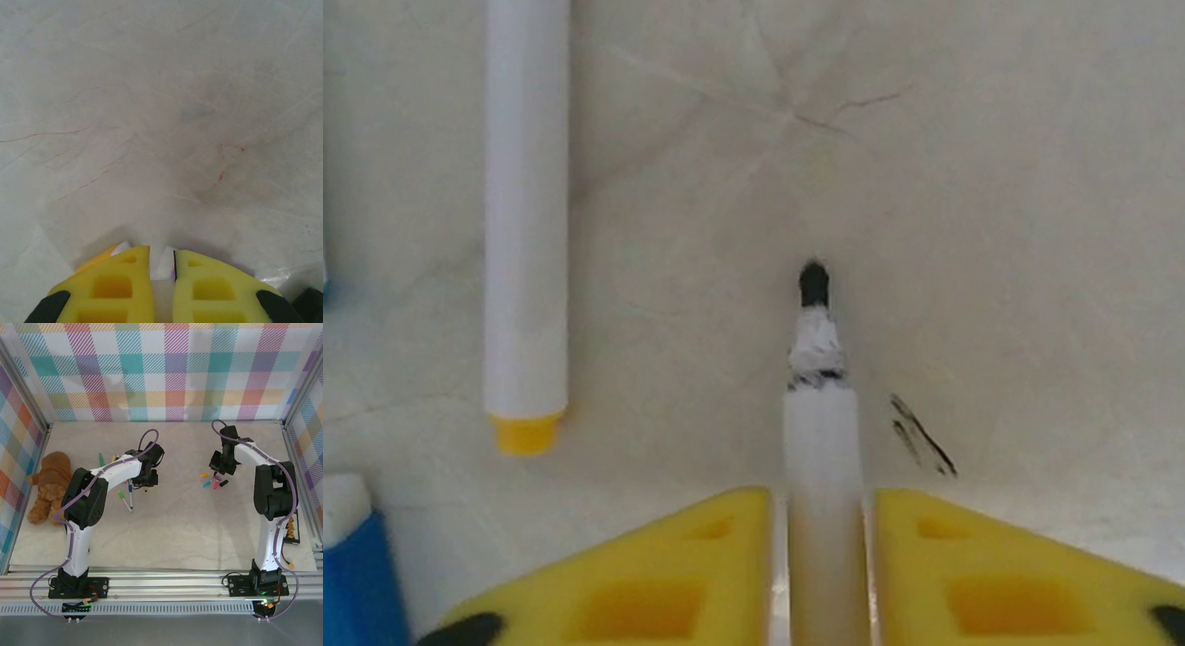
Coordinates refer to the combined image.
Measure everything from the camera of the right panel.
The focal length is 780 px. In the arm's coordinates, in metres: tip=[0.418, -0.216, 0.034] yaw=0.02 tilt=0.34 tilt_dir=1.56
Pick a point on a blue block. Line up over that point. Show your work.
Blue block: at (326, 601)
Where the gripper would land: (824, 531)
Error right in the image: about -0.062 m
Error up in the image: about -0.011 m
Image right, in the arm's axes = (cos(yaw), sin(yaw)) = (cos(0.02), sin(0.02)) = (1.000, 0.020)
Image up, in the arm's axes = (-sin(yaw), cos(yaw)) = (-0.020, 1.000)
Move = error right * image right + error up * image up = -0.062 * (1.000, 0.020) + (-0.011) * (-0.020, 1.000) = (-0.062, -0.012) m
Goal = tip + move = (0.418, -0.216) + (-0.062, -0.012) = (0.356, -0.228) m
Length of the move = sqrt((-0.062)^2 + (-0.012)^2) = 0.063 m
Lined up before moving (within 0.02 m)? 0.063 >= 0.02, so no
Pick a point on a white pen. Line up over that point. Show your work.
White pen: at (826, 431)
Where the gripper would land: (824, 531)
Error right in the image: about 0.000 m
Error up in the image: about 0.015 m
Image right, in the arm's axes = (cos(yaw), sin(yaw)) = (cos(0.02), sin(0.02)) = (1.000, 0.020)
Image up, in the arm's axes = (-sin(yaw), cos(yaw)) = (-0.020, 1.000)
Move = error right * image right + error up * image up = 0.000 * (1.000, 0.020) + 0.015 * (-0.020, 1.000) = (0.000, 0.015) m
Goal = tip + move = (0.418, -0.216) + (0.000, 0.015) = (0.418, -0.201) m
Length of the move = sqrt(0.000^2 + 0.015^2) = 0.015 m
Lined up before moving (within 0.02 m)? 0.015 < 0.02, so yes
